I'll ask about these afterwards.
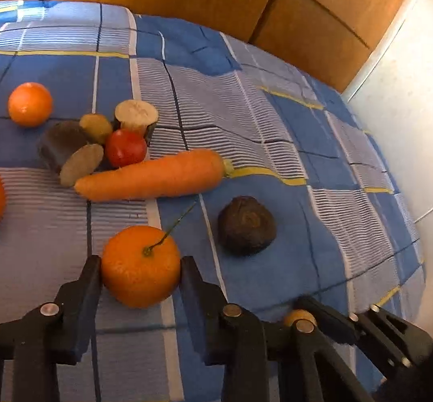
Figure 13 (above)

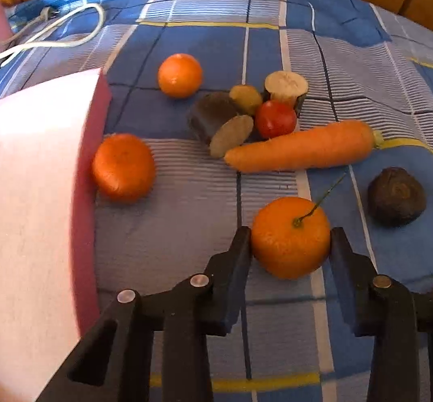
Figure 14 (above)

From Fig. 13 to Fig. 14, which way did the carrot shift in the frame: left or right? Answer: right
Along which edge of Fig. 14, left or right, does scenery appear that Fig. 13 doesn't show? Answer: left
